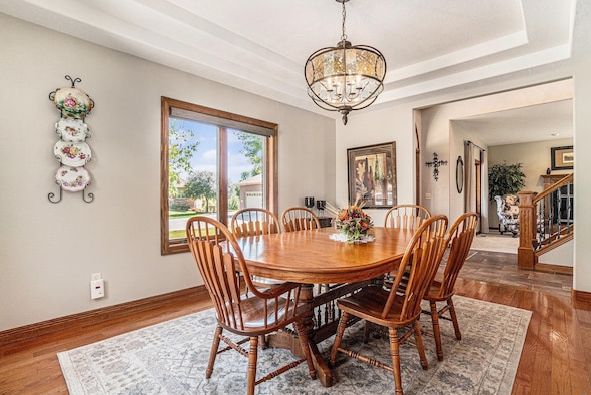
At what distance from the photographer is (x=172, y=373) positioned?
6.08 feet

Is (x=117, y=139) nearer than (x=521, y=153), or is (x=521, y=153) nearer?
(x=117, y=139)

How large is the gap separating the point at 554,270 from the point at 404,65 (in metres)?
3.51

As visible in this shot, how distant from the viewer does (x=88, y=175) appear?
2626 millimetres

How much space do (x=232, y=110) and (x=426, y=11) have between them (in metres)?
2.29

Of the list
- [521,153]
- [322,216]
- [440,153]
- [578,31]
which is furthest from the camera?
[521,153]

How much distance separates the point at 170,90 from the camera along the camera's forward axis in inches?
125

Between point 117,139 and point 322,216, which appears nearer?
point 117,139

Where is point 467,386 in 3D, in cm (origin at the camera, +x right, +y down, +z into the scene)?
(96, 105, 166)

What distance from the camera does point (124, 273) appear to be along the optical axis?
285 cm

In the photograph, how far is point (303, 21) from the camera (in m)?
2.75

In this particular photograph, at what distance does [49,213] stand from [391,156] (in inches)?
161

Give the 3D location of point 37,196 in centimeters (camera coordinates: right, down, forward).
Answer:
(-201, 0, 241)

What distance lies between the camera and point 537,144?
8.67 m

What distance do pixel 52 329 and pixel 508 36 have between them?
491 centimetres

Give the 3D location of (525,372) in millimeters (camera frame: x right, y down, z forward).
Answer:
(1390, 1056, 1780)

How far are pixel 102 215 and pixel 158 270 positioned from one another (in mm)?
761

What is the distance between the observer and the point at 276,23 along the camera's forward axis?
2792 millimetres

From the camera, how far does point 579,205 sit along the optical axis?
299 centimetres

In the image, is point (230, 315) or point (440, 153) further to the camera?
point (440, 153)

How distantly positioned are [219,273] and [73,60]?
94.0 inches

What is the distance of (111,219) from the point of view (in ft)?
9.12

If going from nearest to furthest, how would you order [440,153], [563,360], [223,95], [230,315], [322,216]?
[230,315] → [563,360] → [223,95] → [322,216] → [440,153]
